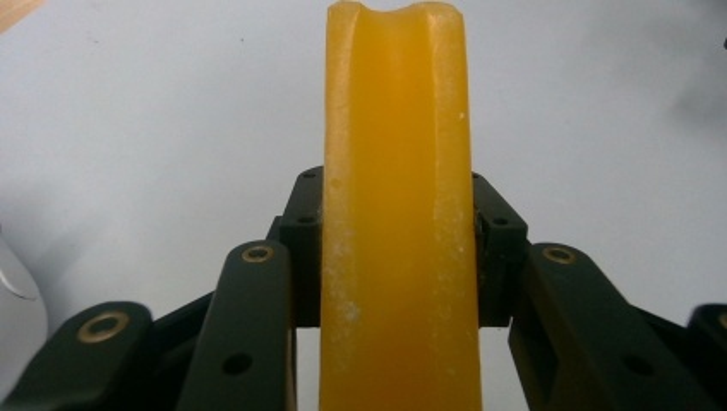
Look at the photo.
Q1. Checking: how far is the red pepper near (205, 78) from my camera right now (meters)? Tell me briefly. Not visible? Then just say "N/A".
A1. N/A

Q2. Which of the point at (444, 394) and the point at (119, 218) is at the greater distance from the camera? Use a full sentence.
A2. Of the two, the point at (444, 394) and the point at (119, 218), the farther is the point at (119, 218).

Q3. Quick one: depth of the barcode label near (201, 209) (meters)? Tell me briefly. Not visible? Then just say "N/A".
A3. N/A

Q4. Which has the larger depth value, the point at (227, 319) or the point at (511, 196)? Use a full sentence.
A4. When the point at (227, 319) and the point at (511, 196) are compared by camera distance, the farther is the point at (511, 196).

